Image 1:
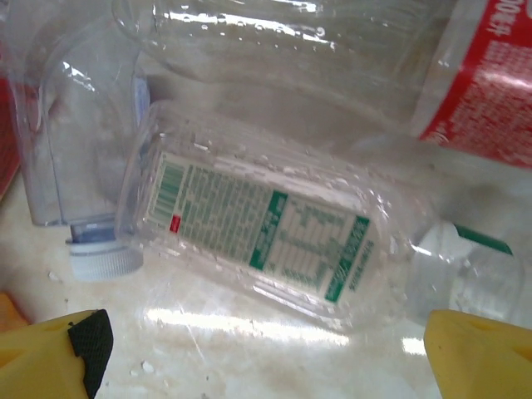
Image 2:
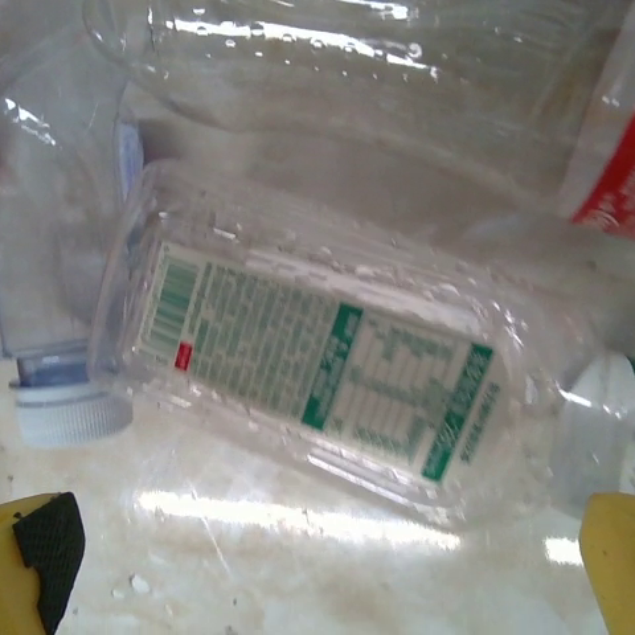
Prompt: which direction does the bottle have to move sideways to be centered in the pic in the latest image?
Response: right

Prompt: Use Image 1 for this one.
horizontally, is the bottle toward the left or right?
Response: left

